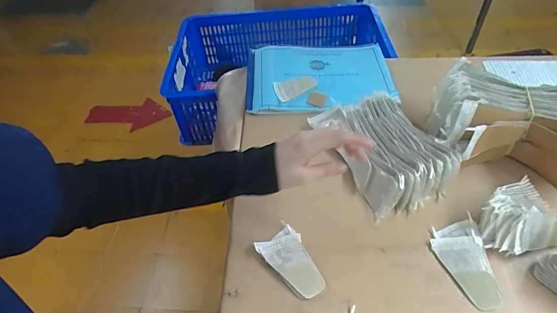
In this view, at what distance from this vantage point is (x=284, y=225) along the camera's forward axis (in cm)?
50.8

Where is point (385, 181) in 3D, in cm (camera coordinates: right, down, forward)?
(15.5, 3.6, 51.2)

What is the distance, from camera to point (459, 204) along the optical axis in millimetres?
524

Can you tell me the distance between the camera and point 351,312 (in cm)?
42.1

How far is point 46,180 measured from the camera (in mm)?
345

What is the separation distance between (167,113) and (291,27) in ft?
2.727

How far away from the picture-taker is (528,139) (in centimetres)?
53.1

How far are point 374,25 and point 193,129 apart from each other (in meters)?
0.609

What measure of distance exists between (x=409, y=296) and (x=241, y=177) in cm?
25.2

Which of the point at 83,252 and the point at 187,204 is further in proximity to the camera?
the point at 83,252

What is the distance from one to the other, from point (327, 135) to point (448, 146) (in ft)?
0.805

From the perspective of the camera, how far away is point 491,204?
451mm

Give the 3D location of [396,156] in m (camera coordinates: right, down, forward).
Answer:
(0.180, 0.000, 0.537)

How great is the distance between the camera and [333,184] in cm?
54.3

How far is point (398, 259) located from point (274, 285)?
0.168 m

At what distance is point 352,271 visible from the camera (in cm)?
45.6

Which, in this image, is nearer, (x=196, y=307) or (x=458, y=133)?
(x=458, y=133)

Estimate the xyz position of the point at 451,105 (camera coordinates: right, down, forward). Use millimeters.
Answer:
(268, -79, 547)

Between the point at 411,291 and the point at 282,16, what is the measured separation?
2.661 ft

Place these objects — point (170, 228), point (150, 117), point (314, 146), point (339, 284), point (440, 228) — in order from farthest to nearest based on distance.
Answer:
point (150, 117), point (170, 228), point (440, 228), point (339, 284), point (314, 146)

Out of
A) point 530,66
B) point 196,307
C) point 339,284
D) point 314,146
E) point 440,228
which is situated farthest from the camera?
point 196,307

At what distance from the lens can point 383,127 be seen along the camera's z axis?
58.2cm

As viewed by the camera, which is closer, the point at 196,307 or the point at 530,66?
the point at 530,66
